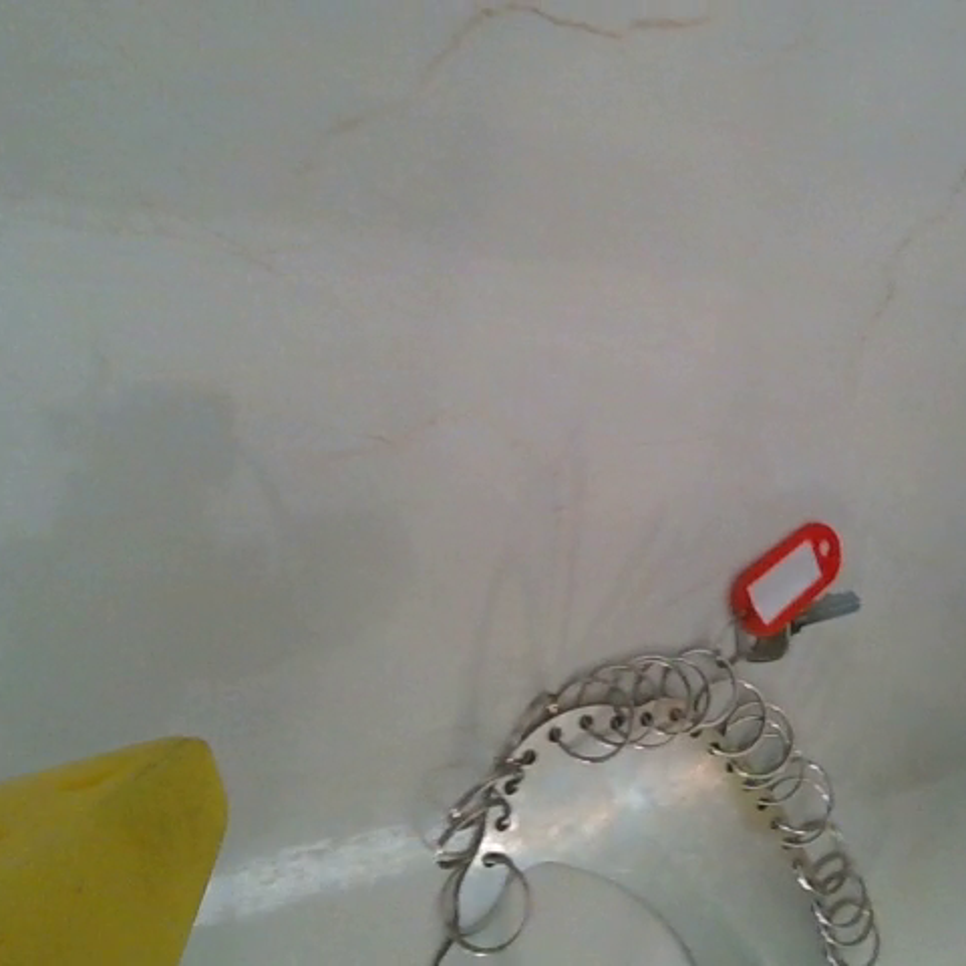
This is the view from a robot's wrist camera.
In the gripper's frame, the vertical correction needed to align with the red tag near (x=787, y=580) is 2.6 inches down.
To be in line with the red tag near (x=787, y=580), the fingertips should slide 2.2 inches to the right.
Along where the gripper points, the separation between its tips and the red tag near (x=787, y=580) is 5.8 inches.
